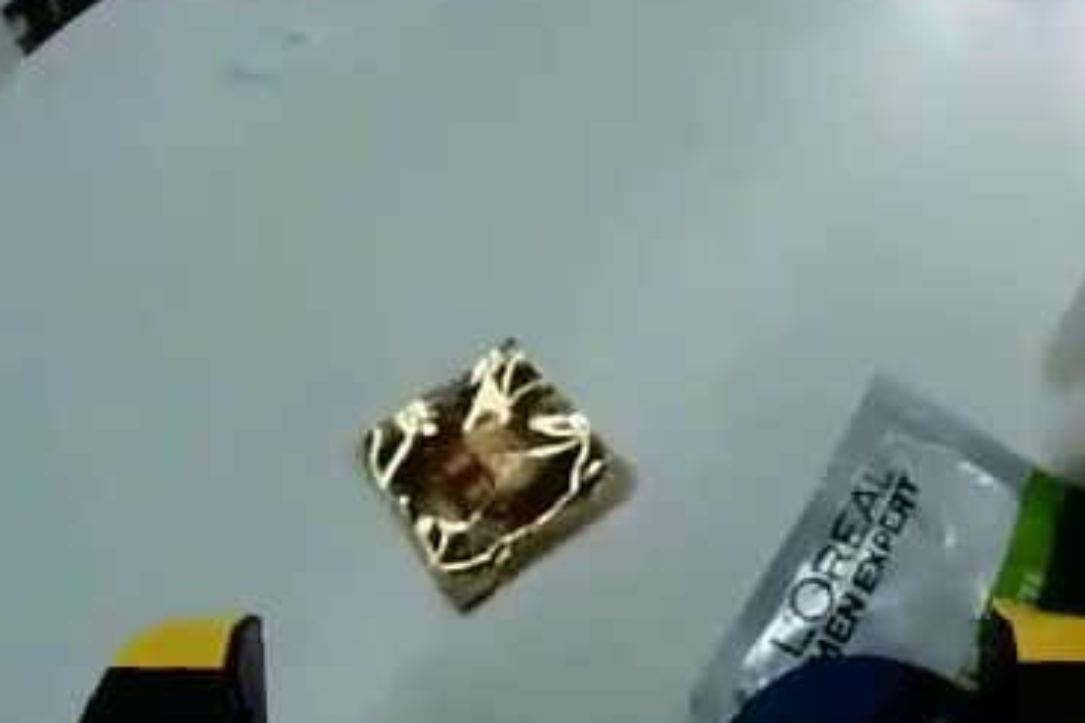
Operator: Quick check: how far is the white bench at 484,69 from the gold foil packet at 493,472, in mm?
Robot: 217 mm
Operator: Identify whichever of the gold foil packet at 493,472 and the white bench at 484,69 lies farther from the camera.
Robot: The white bench
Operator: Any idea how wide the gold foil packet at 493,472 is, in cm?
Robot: 6.0 cm
